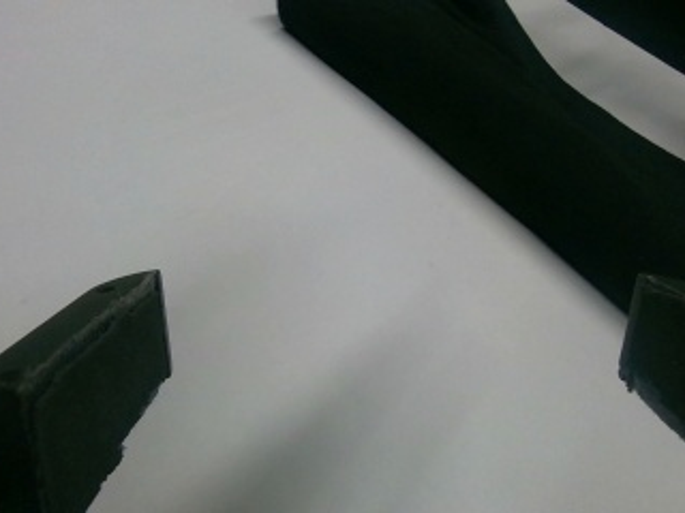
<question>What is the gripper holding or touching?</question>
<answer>The gripper isn't holding anything.</answer>
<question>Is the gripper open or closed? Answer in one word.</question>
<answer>Open</answer>
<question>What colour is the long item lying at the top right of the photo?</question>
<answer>Black</answer>
<question>How far from the camera would you say the point at (236, 302) is?</question>
<answer>182 mm.</answer>
<question>Which has the lower depth value, the point at (5, 216) or the point at (71, 345)?</question>
<answer>The point at (71, 345).</answer>
<question>Less than 400 mm from the camera: is that where the point at (262, 285) is?</question>
<answer>Yep.</answer>
<question>Ranking the spot at (544, 140) and the point at (191, 462) by distance from the camera, which comes out farther?</question>
<answer>The spot at (544, 140).</answer>
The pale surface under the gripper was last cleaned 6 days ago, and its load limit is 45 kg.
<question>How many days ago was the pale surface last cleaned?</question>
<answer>The pale surface was last cleaned 6 days ago.</answer>
